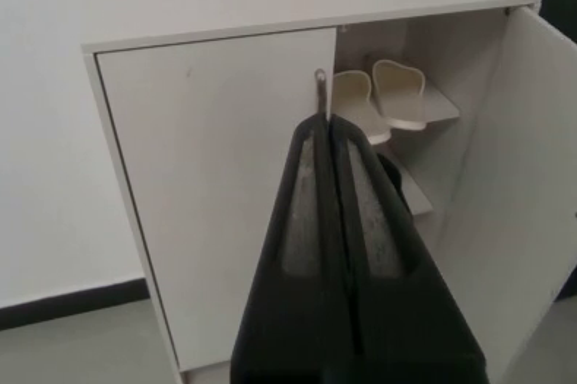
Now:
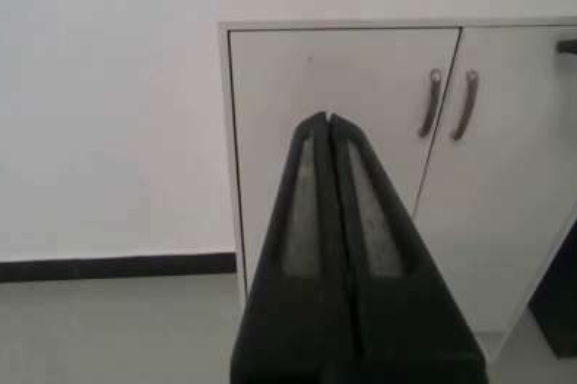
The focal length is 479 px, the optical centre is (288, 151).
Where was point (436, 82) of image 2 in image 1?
[321, 82]
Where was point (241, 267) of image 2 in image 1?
[155, 293]
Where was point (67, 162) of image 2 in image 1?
out of view
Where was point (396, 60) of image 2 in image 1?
[279, 65]
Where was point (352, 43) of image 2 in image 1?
[231, 52]
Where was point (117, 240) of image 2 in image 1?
[21, 284]
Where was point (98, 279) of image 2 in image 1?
[6, 330]
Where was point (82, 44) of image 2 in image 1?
out of view
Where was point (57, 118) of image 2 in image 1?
out of view
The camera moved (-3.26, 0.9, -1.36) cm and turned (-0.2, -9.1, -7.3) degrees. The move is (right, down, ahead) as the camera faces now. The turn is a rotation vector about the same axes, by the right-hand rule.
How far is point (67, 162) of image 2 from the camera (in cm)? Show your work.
In image 1: out of view, so can't triangulate
Estimated depth ~ 87.3 cm
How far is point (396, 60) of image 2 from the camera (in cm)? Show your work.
In image 1: (279, 65)
Lens distortion: small
Without the rotation = (279, 65) rotated by (0.2, 9.1, 7.3) degrees = (367, 67)
Disparity in x = 367 - 396 = -29 px
Pixels from centre = 367 - 288 = 79 px
Depth = (focal length * move right - pixels from centre * move ahead) / disparity = (479 * (-3.26) - 79 * (-1.36)) / (-29) = (-1561.54 - (-107.44)) / (-29) = -1454.1 / (-29) = 50.1 cm
